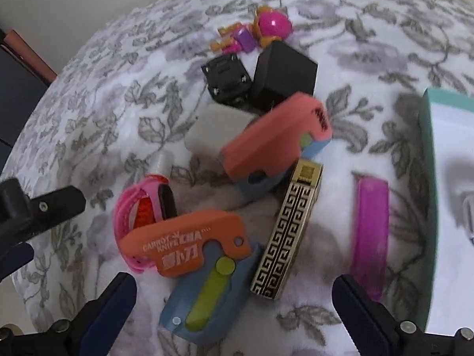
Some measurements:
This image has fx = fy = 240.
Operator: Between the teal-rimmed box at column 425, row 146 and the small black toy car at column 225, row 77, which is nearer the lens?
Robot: teal-rimmed box
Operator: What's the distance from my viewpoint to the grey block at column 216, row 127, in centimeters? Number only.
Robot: 16.0
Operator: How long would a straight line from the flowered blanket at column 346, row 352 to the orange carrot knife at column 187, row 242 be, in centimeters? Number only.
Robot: 11.0
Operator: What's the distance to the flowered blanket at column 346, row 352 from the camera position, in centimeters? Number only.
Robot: 10.7
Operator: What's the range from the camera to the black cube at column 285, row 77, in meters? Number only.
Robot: 0.145
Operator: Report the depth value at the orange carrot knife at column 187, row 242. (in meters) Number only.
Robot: 0.127
